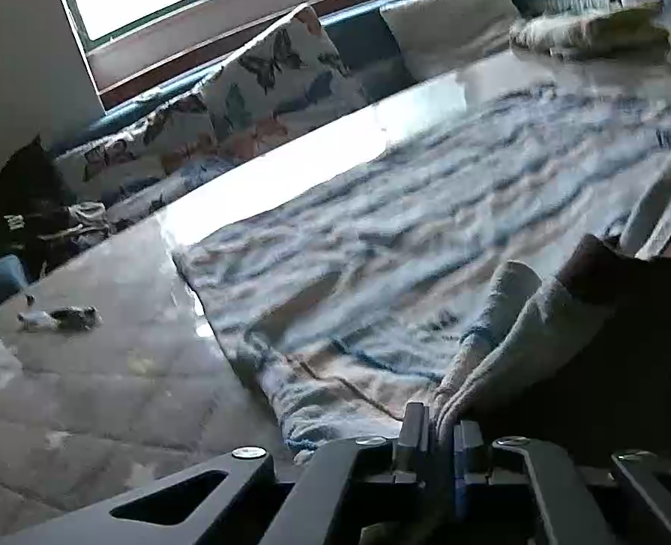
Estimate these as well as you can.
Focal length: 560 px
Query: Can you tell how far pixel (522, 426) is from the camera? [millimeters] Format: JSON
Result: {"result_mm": 201}
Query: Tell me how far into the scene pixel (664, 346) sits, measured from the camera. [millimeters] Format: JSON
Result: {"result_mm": 207}
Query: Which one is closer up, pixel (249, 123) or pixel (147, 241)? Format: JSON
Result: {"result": "pixel (147, 241)"}
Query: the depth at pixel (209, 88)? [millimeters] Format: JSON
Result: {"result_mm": 1892}
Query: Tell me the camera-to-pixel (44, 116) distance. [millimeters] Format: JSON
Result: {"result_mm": 1880}
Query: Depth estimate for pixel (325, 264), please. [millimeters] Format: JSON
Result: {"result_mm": 379}
